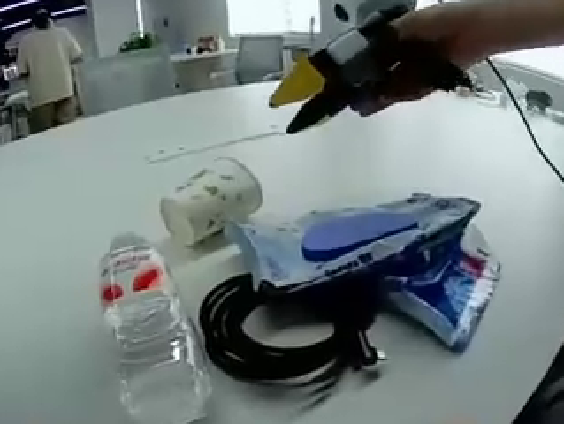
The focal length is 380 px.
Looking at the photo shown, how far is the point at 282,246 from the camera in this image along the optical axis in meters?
0.31

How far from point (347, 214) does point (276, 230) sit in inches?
2.90

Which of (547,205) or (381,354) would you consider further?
(547,205)

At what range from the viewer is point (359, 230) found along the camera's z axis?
12.10 inches

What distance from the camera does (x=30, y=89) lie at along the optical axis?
222.3cm

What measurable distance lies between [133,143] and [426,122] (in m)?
0.64

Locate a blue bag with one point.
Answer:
(365, 232)

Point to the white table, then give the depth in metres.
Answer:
[11, 258], 0.339 metres

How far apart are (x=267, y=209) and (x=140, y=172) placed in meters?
0.24

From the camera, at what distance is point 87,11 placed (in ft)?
15.16

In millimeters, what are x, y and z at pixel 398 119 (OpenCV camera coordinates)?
(270, -218, 815)

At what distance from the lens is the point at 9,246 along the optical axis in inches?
14.26

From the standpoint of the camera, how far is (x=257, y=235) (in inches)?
12.51

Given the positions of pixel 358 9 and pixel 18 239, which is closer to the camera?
pixel 358 9

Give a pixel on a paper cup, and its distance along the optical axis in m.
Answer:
[211, 193], 0.337 m

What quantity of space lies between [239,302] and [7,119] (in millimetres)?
3057

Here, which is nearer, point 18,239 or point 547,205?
point 18,239

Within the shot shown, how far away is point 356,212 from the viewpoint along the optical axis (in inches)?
14.45

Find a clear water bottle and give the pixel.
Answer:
(147, 338)

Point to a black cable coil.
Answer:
[280,329]

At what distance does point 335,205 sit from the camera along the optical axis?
1.398 ft

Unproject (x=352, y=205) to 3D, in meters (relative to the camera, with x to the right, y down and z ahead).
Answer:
(0.082, -0.008, 0.429)
